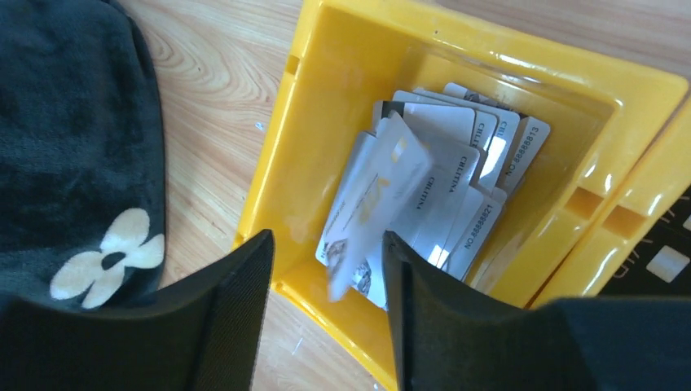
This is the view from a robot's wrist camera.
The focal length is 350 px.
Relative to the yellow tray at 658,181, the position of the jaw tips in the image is lower.
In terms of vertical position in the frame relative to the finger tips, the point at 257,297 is further down.
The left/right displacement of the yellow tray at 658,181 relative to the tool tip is 3.2 inches right.
